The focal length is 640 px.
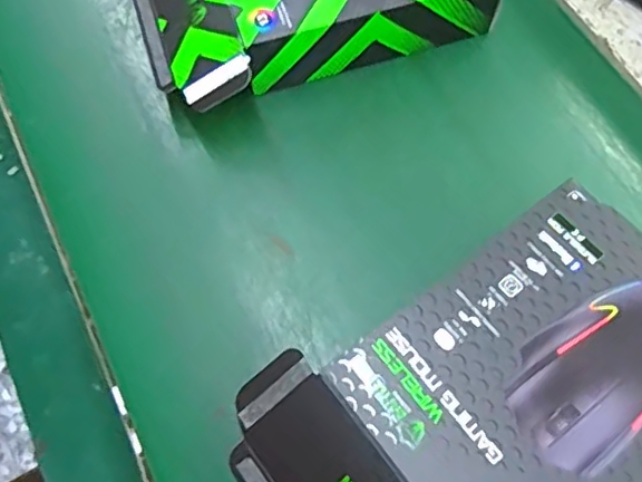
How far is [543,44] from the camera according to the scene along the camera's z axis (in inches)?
18.55

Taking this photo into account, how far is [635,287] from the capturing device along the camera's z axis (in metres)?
0.33

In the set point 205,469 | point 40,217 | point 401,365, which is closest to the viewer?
point 401,365

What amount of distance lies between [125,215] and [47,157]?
69 millimetres

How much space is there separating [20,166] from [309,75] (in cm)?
20.6

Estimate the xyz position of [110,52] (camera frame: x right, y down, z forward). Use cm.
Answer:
(-15.4, -13.8, 47.4)

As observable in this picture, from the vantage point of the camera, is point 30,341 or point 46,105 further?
point 46,105

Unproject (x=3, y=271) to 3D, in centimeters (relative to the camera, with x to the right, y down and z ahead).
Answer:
(-20.1, 1.9, 41.4)

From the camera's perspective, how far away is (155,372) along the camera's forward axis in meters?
0.39

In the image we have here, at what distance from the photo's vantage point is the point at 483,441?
30.8 cm

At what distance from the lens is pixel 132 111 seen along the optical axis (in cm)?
45.1

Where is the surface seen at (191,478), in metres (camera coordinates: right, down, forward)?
(-0.073, 0.134, 0.367)

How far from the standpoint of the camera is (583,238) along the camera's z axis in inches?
13.61

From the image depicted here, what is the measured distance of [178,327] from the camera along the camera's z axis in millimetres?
402

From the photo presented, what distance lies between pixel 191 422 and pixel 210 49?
235mm

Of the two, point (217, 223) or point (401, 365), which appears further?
point (217, 223)

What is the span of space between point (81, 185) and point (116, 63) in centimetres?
9.9

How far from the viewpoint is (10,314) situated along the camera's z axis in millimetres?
396

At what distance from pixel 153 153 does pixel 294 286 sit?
137 mm

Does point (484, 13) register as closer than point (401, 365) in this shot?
No

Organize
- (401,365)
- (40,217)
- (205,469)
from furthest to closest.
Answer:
(40,217)
(205,469)
(401,365)

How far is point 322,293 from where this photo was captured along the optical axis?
0.40 m

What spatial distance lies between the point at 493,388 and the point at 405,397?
0.144ft
